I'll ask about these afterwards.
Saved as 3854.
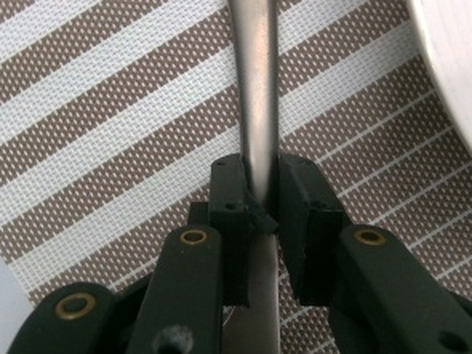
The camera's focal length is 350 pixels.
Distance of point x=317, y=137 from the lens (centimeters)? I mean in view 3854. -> 11 cm
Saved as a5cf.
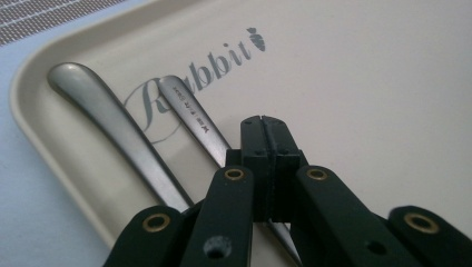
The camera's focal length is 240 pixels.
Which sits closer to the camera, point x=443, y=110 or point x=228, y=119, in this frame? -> point x=228, y=119
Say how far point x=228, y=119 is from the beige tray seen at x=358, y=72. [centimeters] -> 10 cm
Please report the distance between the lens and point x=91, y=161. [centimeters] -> 10 cm
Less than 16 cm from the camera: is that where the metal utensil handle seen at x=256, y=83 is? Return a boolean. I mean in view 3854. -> true
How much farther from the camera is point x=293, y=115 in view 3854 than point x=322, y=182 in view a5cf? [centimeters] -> 4 cm
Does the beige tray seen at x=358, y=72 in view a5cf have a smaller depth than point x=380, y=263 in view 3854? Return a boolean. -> false
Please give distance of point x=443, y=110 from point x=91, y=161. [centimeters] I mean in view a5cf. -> 21 cm
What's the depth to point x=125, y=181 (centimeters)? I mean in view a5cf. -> 10 cm
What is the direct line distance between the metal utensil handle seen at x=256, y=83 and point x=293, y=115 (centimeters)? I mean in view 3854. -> 2 cm
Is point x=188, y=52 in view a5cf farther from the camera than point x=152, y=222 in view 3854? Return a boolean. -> true
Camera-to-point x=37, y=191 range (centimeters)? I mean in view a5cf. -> 10 cm
